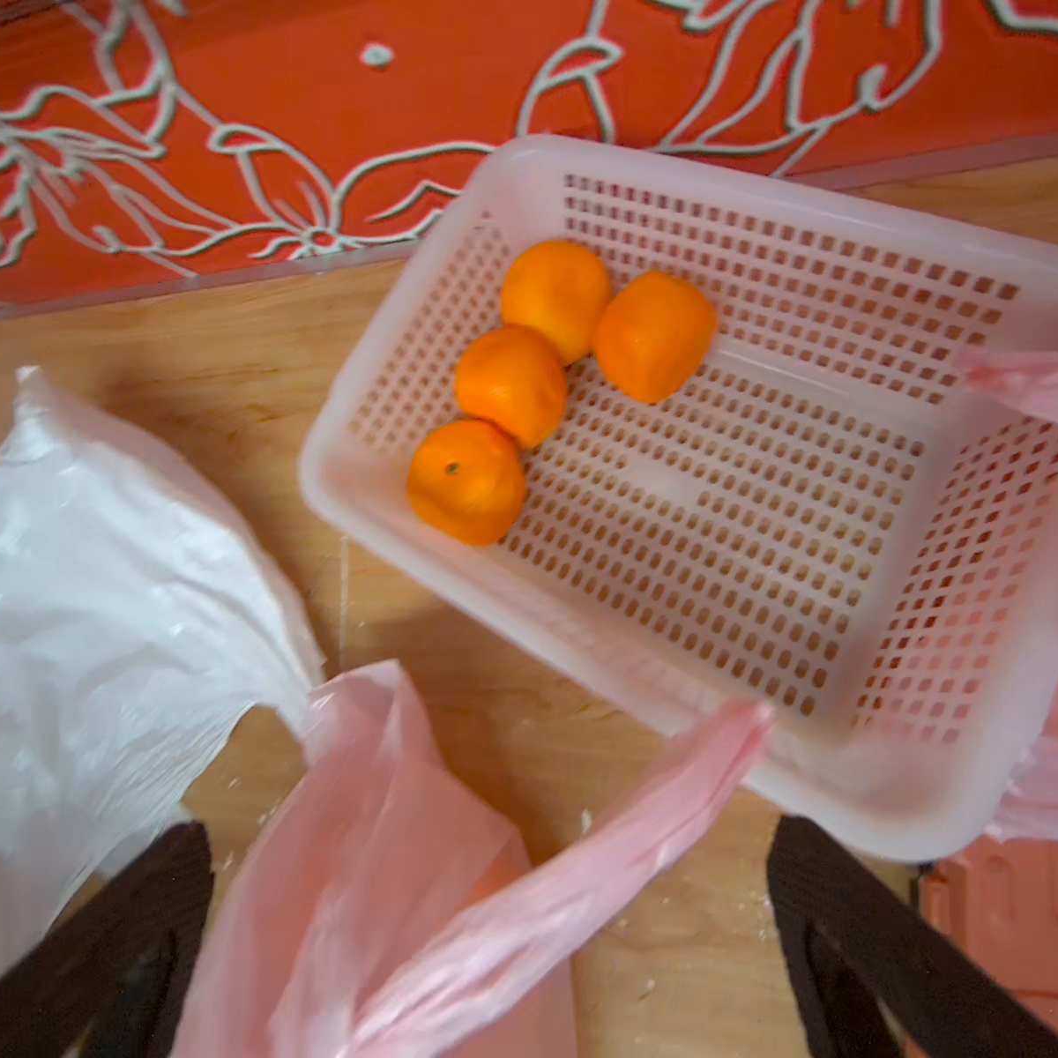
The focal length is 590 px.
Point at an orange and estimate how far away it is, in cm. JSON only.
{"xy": [554, 299], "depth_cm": 37.8}
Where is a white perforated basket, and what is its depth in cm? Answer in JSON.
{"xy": [819, 538], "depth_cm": 34.9}
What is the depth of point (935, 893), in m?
0.254
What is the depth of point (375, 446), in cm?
37.3
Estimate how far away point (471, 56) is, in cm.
40.6
